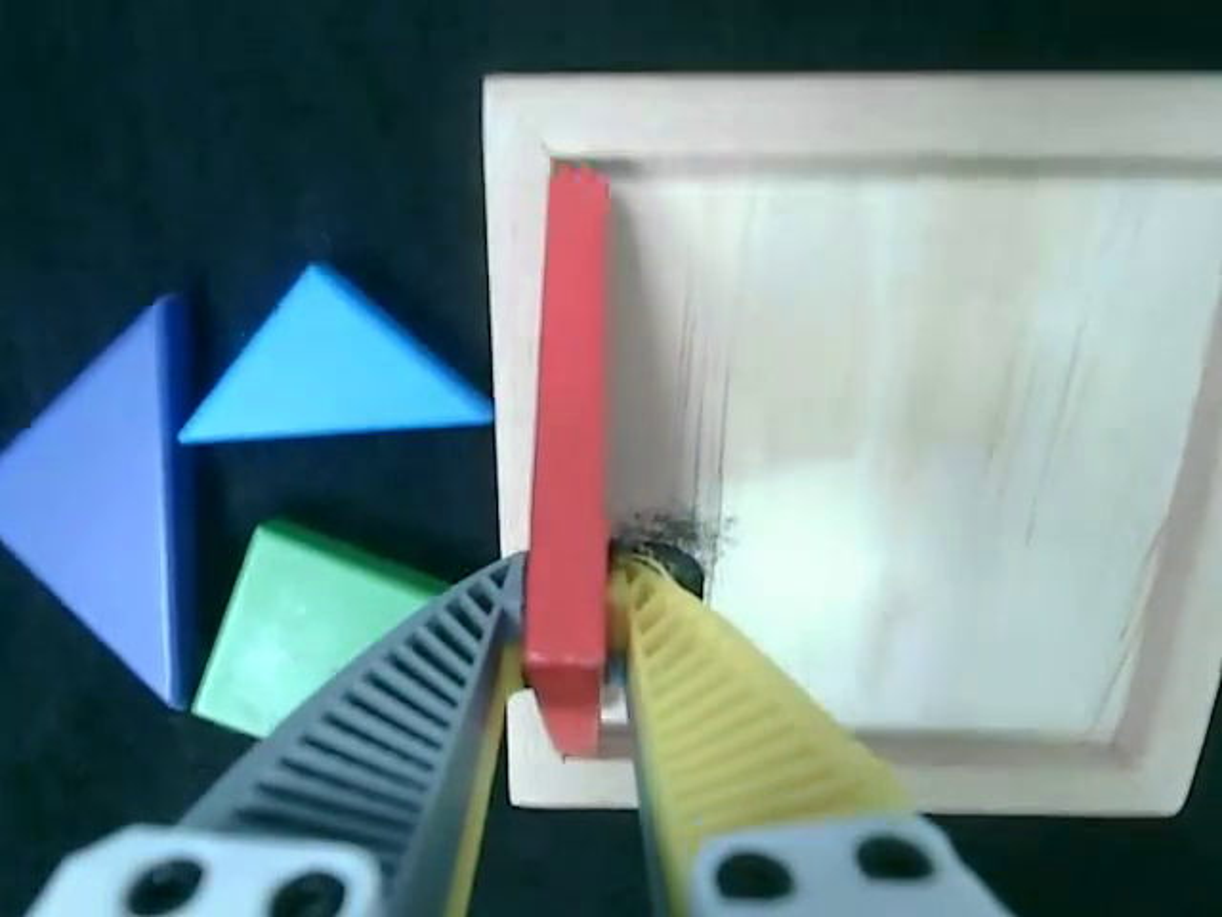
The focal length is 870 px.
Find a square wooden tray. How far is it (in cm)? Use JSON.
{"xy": [860, 115], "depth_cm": 11.5}
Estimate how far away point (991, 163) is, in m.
0.118
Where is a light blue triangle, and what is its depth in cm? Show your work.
Position in the image: (329, 363)
Edges: (325, 269), (335, 435)
Span in pixels = sqrt((335 - 325)^2 + (435 - 269)^2) = 166 px
Real span: about 2.4 cm
Distance = focal length * real span / span in pixels = 870 * 2.4 / 166 = 12.6 cm
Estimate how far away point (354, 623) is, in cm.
13.5
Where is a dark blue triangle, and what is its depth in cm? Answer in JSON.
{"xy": [105, 488], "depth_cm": 12.6}
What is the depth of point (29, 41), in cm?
11.7
